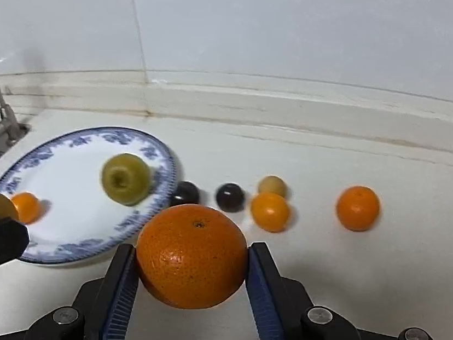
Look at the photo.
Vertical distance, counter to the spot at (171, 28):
0.12 m
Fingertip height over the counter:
0.12 m
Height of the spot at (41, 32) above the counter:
0.13 m
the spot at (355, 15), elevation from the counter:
0.15 m
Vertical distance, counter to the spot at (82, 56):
0.09 m
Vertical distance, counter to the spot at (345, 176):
0.00 m
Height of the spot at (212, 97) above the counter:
0.03 m
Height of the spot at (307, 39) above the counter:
0.12 m
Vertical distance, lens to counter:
0.23 m
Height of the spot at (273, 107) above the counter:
0.03 m
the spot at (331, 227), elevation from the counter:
0.00 m
